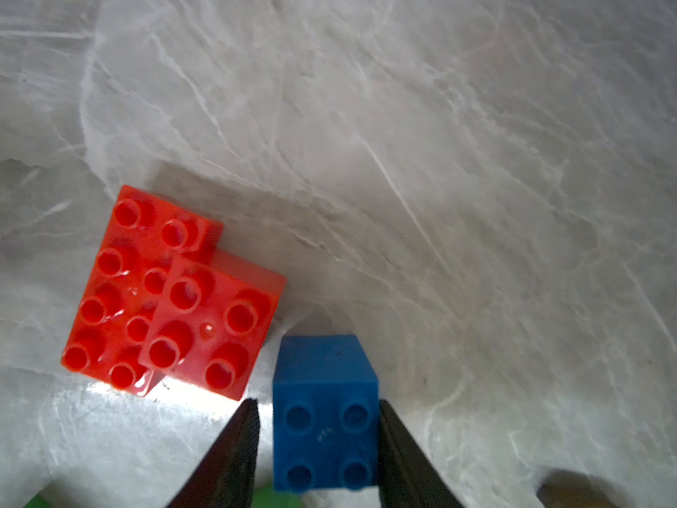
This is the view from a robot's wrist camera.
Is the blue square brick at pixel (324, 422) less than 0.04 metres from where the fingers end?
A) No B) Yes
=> B)
